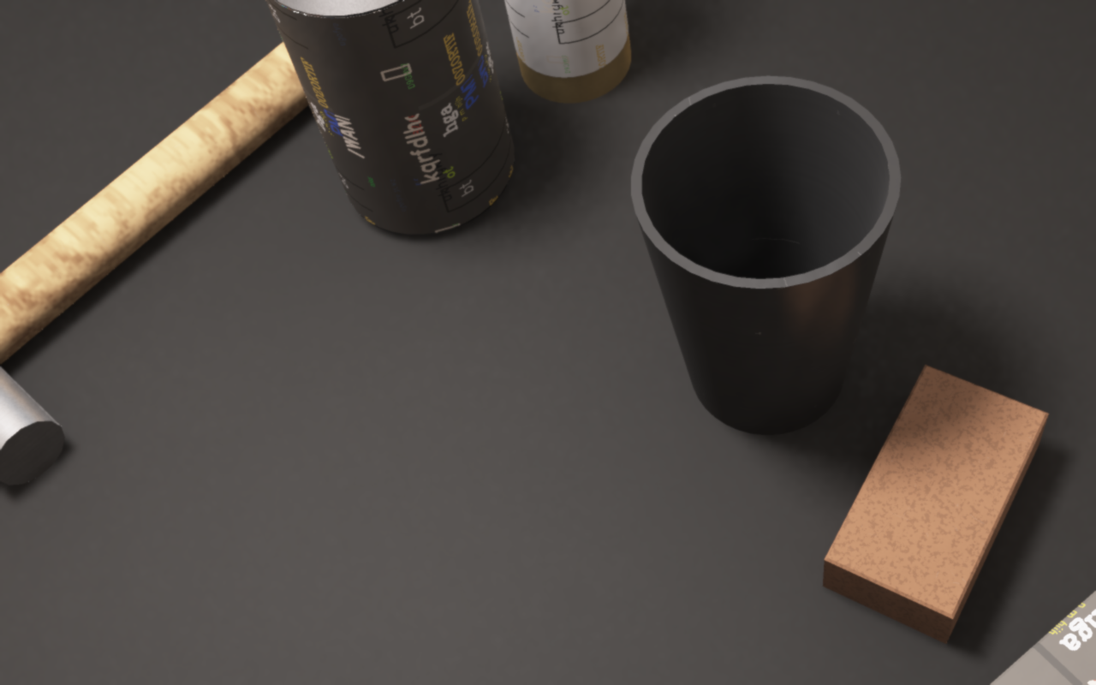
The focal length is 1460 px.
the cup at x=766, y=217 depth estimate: 18.3 in
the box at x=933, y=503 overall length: 3.0 in
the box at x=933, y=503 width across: 1.6 in
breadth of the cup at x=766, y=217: 2.8 in
